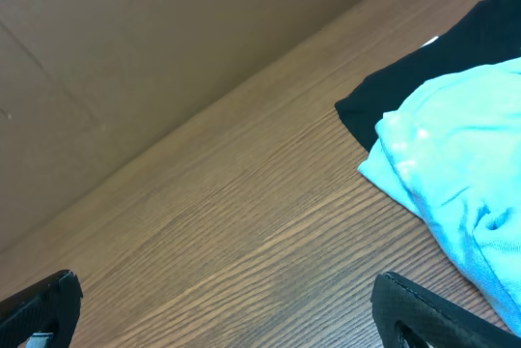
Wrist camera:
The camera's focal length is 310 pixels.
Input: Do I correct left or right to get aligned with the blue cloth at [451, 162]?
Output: Right.
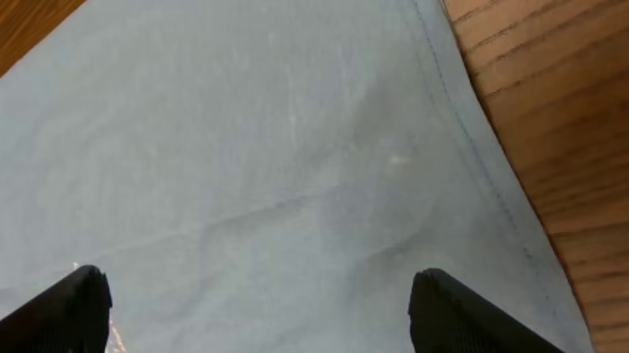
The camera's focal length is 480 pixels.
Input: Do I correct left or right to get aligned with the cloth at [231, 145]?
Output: Left.
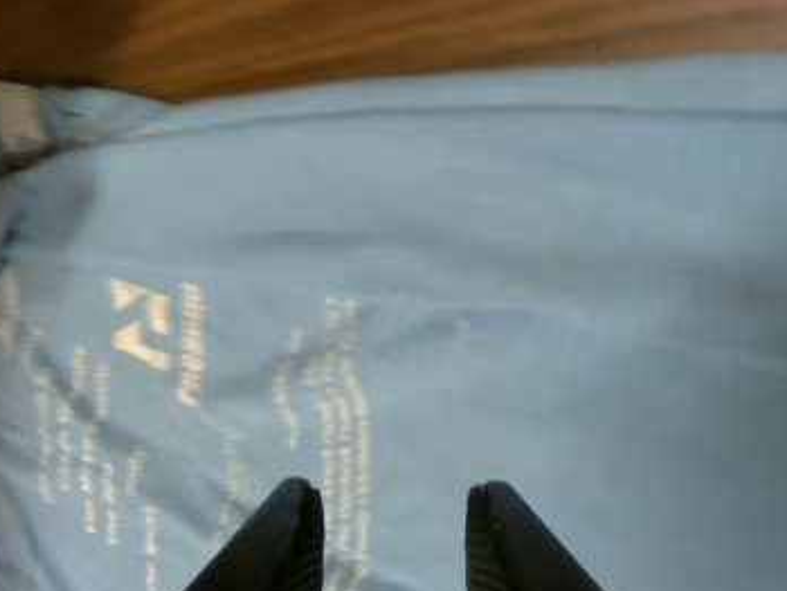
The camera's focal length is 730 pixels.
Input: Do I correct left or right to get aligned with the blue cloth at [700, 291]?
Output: Right.
